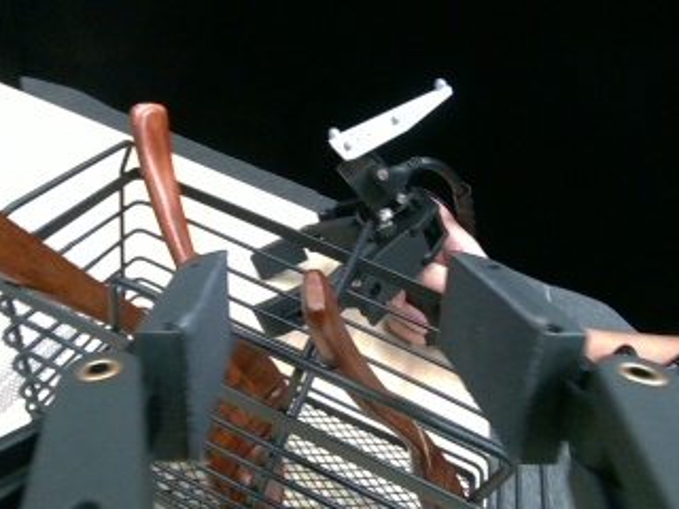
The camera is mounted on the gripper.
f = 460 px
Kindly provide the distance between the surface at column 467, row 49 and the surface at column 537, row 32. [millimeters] roughly 145 millimeters
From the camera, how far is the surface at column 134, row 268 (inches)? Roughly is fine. roughly 13 inches
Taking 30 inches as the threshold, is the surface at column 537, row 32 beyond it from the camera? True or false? true
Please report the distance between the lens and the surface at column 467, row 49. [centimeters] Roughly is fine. roughly 109 centimeters
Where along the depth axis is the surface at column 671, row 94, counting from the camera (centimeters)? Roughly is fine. roughly 106 centimeters
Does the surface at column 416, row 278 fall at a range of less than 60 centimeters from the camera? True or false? true
